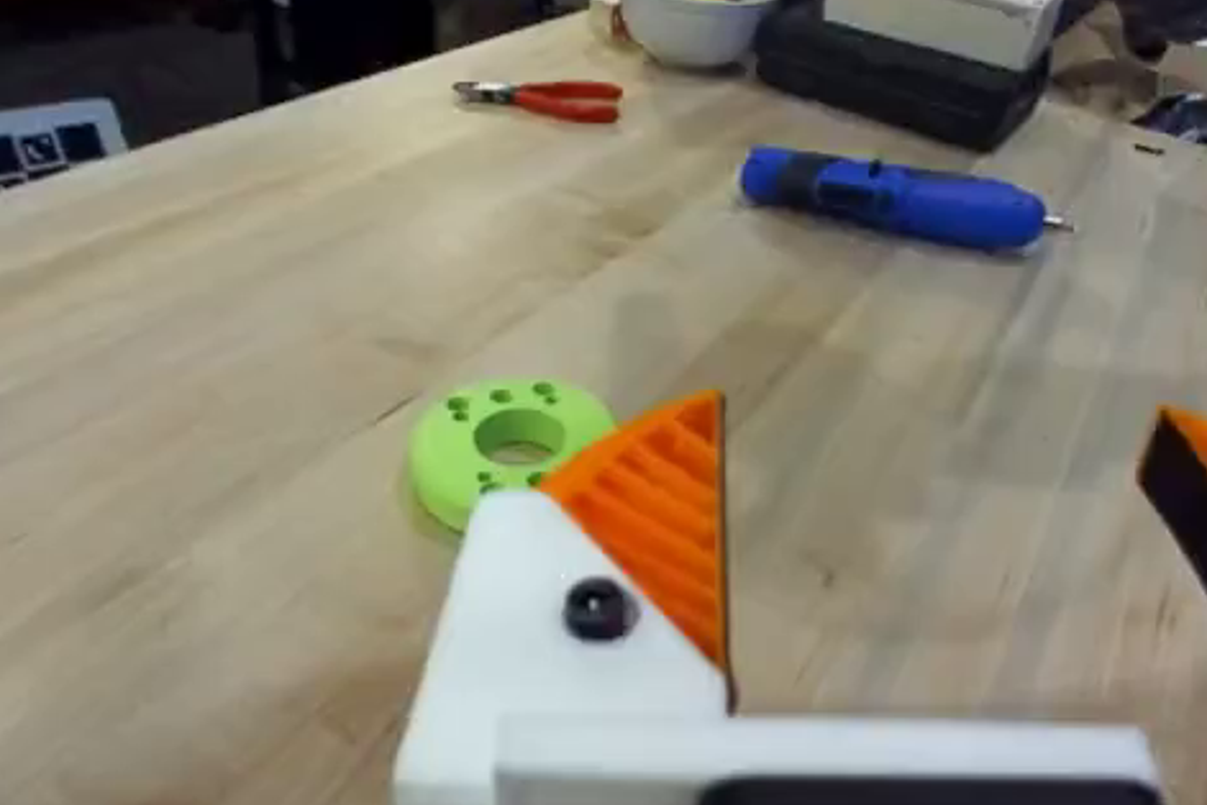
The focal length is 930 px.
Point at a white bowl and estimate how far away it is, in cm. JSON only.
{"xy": [688, 8], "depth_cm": 80.1}
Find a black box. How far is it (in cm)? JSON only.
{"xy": [893, 78], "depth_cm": 78.8}
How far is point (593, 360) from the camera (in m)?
0.480
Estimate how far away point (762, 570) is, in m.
0.379
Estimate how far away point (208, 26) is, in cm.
343.3
